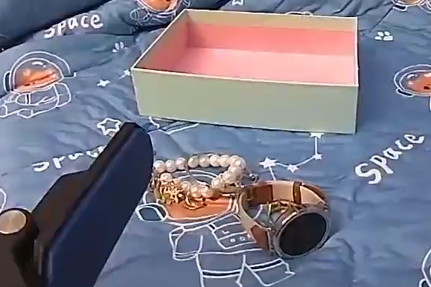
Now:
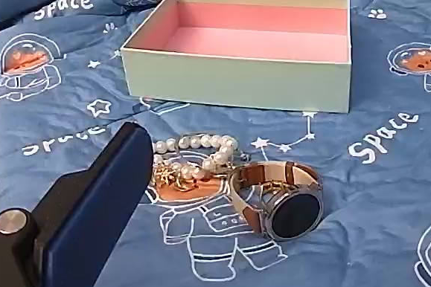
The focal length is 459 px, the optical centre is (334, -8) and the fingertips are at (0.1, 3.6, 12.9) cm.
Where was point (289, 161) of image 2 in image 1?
[297, 181]
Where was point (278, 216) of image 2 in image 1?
[286, 234]
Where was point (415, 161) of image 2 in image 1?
[421, 181]
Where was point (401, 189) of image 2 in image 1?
[407, 208]
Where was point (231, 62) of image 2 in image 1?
[240, 83]
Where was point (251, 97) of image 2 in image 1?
[259, 118]
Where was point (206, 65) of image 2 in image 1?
[215, 86]
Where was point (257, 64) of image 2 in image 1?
[266, 85]
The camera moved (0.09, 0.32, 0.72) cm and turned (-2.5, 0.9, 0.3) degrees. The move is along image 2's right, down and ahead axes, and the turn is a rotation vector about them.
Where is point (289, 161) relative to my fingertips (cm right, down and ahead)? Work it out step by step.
In image 1: (297, 181)
Lens distortion: too large to triangulate
Estimated depth ≈ 29.8 cm
Right of the camera ≈ -3.0 cm
Down from the camera ≈ 11.6 cm
From the fingertips = (right, down, depth) - fingertips = (-3.0, 11.6, 29.8) - (0.1, 3.6, 12.9) = (-3.1, 8.0, 16.9) cm
Between the fingers? no
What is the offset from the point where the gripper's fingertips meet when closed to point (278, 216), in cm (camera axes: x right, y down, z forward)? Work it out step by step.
In image 1: (286, 234)
Lens distortion: too large to triangulate
Estimated depth ≈ 24.5 cm
Right of the camera ≈ -3.2 cm
Down from the camera ≈ 13.2 cm
From the fingertips = (right, down, depth) - fingertips = (-3.2, 13.2, 24.5) - (0.1, 3.6, 12.9) = (-3.3, 9.6, 11.6) cm
Between the fingers? no
